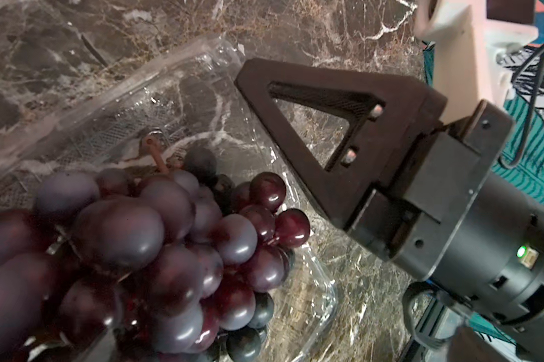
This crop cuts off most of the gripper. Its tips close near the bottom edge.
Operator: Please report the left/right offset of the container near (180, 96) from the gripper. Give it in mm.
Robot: Left: 58 mm.
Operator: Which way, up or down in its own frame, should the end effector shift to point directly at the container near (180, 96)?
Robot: Up.
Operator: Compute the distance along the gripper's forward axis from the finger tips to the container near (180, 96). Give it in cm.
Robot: 13 cm.
